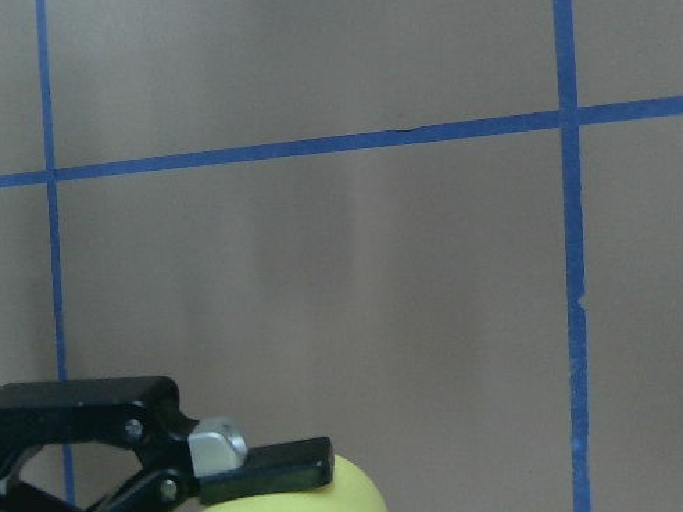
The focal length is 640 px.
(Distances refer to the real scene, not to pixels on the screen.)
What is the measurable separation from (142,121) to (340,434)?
0.885 feet

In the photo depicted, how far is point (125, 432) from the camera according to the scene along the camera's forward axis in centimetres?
20.6

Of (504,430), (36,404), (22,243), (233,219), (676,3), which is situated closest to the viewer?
(36,404)

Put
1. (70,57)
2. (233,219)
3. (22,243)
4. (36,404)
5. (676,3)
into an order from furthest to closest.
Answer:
(22,243)
(70,57)
(233,219)
(676,3)
(36,404)

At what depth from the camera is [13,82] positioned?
52.6cm

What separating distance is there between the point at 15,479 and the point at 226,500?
0.080 m

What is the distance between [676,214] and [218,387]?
1.038ft

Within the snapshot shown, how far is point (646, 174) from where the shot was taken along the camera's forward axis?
34.5cm

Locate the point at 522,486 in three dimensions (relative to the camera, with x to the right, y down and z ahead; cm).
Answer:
(10.7, 13.6, 38.2)

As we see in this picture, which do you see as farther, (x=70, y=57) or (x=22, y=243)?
(x=22, y=243)

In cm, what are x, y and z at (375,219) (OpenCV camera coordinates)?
(2.2, -2.3, 40.8)

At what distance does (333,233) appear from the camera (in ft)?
1.378

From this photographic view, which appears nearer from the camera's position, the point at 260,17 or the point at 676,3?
the point at 676,3

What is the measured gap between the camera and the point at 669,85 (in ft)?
1.108

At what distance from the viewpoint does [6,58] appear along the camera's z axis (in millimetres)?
527

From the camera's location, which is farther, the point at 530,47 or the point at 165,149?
the point at 165,149

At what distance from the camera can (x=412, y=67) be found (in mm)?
391

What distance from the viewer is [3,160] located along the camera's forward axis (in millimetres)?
536

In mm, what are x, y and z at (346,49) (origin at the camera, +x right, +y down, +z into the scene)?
(3, -133, 408)

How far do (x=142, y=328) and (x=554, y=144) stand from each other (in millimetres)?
323

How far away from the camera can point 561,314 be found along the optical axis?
367 mm

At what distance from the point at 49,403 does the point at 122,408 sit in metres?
0.026

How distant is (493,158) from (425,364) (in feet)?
0.434
